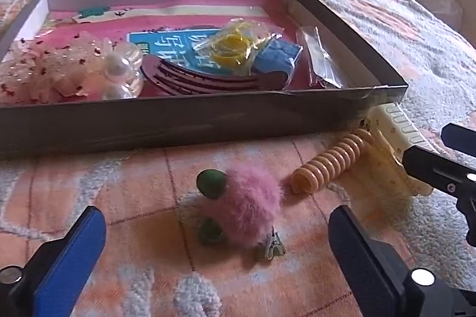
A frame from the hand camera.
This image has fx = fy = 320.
The depth of the soft pink pompom near (245, 211) is 0.131 m.
The width across the soft pink pompom near (245, 211) works out to 0.026 m.
